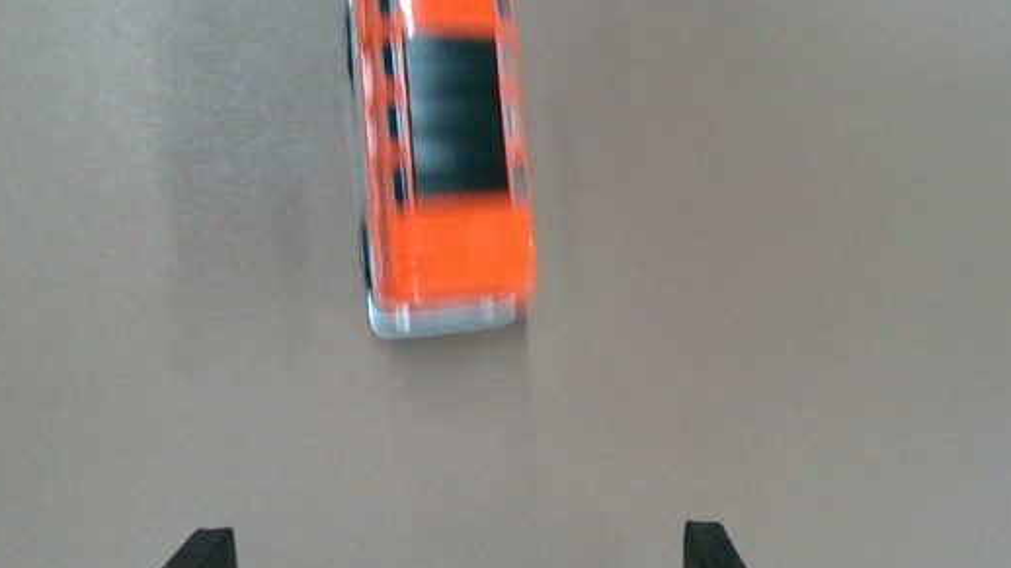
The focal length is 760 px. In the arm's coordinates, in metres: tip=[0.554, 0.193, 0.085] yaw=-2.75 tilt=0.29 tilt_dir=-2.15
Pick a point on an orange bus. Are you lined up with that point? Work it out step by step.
Orange bus: pixel (430, 12)
Where the gripper would land: (418, 465)
Offset right in the image ≈ 0.000 m
Offset up in the image ≈ 0.137 m
Image right, in the arm's axes = (cos(yaw), sin(yaw)) = (cos(-2.75), sin(-2.75)) = (-0.924, -0.382)
Image up, in the arm's axes = (-sin(yaw), cos(yaw)) = (0.382, -0.924)
Move = offset right × image right + offset up × image up = 0.000 × (-0.924, -0.382) + 0.137 × (0.382, -0.924) = (0.052, -0.127) m
Target = tip + move = (0.554, 0.193) + (0.052, -0.127) = (0.606, 0.066) m
Length of the move = √(0.052² + (-0.127)²) = 0.137 m
Lined up (within 0.02 m)? 0.137 ≥ 0.02, so no
